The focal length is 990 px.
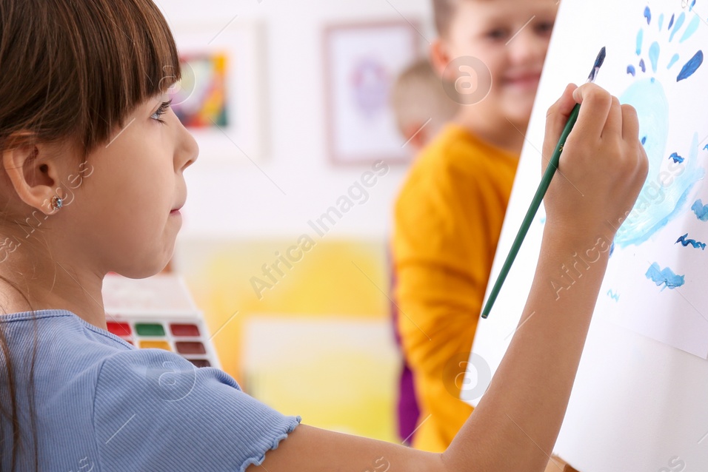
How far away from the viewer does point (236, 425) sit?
66 centimetres

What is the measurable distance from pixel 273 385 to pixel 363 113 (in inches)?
31.5

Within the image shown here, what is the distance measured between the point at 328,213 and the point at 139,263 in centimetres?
199

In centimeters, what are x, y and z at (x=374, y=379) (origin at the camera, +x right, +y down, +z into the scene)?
(6, 39, 271)

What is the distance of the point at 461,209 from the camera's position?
1328 mm

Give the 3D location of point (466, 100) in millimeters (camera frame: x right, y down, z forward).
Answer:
(172, -208, 1519)

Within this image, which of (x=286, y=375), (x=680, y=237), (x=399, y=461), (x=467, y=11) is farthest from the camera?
(x=286, y=375)

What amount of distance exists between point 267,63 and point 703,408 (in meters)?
2.23

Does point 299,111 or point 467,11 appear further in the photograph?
point 299,111

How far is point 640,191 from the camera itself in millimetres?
807

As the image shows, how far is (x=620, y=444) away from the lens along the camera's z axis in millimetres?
827

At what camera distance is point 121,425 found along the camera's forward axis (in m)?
0.65

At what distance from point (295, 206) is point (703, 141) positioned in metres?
2.07

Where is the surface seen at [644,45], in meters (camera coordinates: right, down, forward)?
(0.26, -0.17, 0.91)

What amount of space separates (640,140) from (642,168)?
0.17 meters

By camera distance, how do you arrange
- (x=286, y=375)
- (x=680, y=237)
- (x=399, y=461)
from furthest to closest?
(x=286, y=375)
(x=680, y=237)
(x=399, y=461)

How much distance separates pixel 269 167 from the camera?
2.83m

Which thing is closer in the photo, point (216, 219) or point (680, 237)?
point (680, 237)

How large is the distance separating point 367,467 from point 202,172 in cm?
231

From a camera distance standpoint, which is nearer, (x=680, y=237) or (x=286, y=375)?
(x=680, y=237)

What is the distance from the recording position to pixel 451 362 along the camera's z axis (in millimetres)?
1259

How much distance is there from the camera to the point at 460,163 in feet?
4.48

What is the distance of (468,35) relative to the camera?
1.51 metres
